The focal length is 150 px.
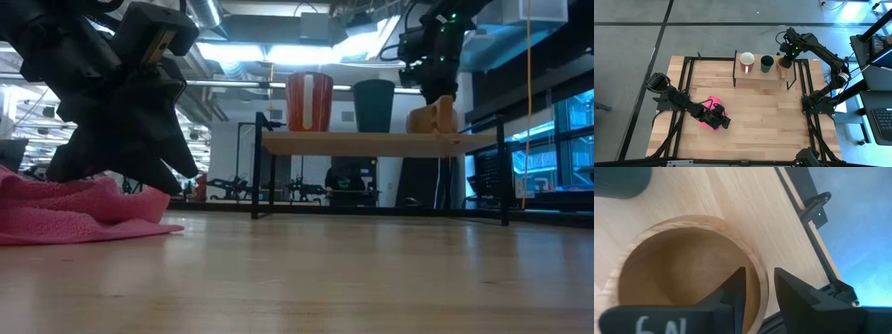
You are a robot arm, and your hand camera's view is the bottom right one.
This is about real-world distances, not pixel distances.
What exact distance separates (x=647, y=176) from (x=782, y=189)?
0.394 feet

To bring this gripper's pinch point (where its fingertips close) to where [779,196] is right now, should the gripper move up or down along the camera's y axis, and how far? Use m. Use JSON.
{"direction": "up", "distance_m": 0.069}

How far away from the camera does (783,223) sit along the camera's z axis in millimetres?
142

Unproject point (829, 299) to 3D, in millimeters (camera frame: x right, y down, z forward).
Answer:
(35, 20, 61)

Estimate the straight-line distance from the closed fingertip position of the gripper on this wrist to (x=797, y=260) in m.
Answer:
0.060

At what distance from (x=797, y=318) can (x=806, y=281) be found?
0.096 metres

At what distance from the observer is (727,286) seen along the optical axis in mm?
73

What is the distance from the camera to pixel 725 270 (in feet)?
0.463

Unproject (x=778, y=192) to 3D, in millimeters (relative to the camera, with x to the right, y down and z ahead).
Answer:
(32, -54, 137)

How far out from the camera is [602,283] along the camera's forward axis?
0.148 meters

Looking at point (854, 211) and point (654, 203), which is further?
point (854, 211)

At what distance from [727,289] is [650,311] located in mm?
38

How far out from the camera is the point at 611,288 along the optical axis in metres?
0.086

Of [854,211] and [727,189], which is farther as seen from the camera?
[854,211]

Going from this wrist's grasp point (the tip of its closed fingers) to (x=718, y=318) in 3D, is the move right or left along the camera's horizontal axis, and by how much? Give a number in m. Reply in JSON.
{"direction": "left", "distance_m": 0.018}

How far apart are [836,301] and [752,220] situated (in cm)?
9.9

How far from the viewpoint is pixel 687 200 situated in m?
0.140

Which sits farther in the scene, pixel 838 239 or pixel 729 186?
pixel 838 239

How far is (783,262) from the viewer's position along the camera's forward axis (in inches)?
5.88

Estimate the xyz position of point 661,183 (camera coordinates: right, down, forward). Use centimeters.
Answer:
(-7.5, -6.3, 13.9)

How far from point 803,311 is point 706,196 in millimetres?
121

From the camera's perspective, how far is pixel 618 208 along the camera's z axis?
14.1 cm

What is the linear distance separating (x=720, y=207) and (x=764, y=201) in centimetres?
4.0

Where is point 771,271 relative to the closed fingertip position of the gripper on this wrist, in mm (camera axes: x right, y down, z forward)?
(18, 2, 40)

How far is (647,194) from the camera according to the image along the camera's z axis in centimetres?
14.0
